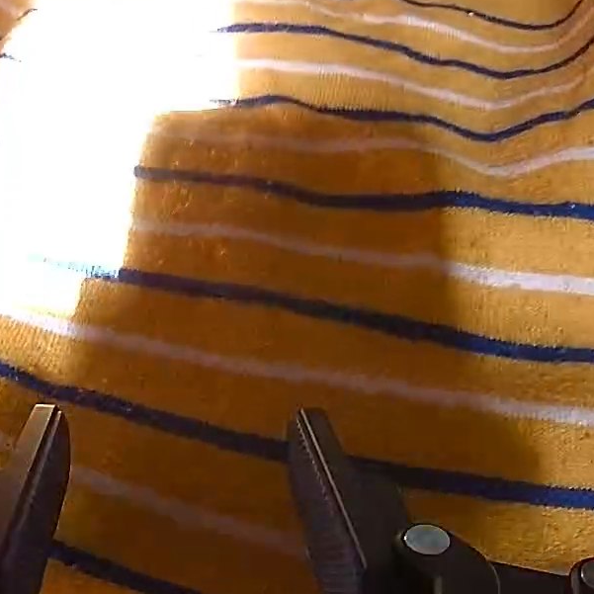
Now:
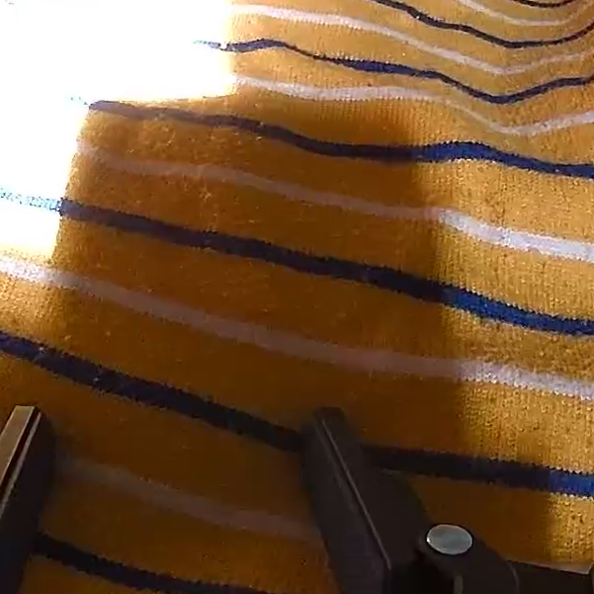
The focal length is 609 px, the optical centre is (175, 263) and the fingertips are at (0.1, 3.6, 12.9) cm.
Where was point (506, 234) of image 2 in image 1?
[490, 273]
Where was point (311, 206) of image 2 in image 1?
[314, 257]
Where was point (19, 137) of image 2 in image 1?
[57, 206]
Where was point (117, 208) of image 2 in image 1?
[142, 268]
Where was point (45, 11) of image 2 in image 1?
[70, 77]
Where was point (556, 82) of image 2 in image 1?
[541, 118]
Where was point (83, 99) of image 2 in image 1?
[109, 165]
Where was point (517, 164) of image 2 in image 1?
[499, 208]
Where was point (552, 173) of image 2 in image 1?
[532, 214]
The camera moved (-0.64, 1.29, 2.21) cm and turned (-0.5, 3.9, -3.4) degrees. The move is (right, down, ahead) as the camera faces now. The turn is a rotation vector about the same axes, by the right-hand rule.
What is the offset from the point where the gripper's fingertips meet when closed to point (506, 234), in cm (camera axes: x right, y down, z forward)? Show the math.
Match in image 1: (490, 273)
Lens distortion: large, but it mostly cancels out here
With the camera's turn undone = (490, 273) rotated by (0.5, -3.9, 3.4) degrees = (438, 284)
Shift in x = 438 − 506 = -68 px
Pixels from centre = 438 − 175 = 263 px
Depth = (focal length × move right − pixels from centre × move ahead) / shift = (609 × (-0.64) − 263 × 2.21) / (-68) = (-389.76 − 581.23) / (-68) = -970.99 / (-68) = 14.3 cm
Right of the camera ≈ 8.7 cm
Down from the camera ≈ -0.8 cm
Offset = (right, down, depth) − fingertips = (8.7, -0.8, 14.3) − (0.1, 3.6, 12.9) = (8.6, -4.4, 1.4) cm
Between the fingers? no
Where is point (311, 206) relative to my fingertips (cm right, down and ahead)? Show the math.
Match in image 1: (314, 257)
Lens distortion: small
With the camera's turn undone = (314, 257) rotated by (0.5, -3.9, 3.4) degrees = (271, 259)
Shift in y = 259 − 206 = 53 px
Pixels from centre = 259 − 263 = -4 px
Depth = (focal length × move down − pixels from centre × move ahead) / shift = (609 × 1.29 − (-4) × 2.21) / 53 = (785.61 − (-8.84)) / 53 = 794.45 / 53 = 15.0 cm
Right of the camera = (x − centre x) × depth / focal length = (311 − 175) × 15.0 / 609 = 3.3 cm
Down from the camera = (y − centre y) × depth / focal length = (206 − 263) × 15.0 / 609 = -1.4 cm
Offset = (right, down, depth) − fingertips = (3.3, -1.4, 15.0) − (0.1, 3.6, 12.9) = (3.2, -5.0, 2.1) cm
Between the fingers? no
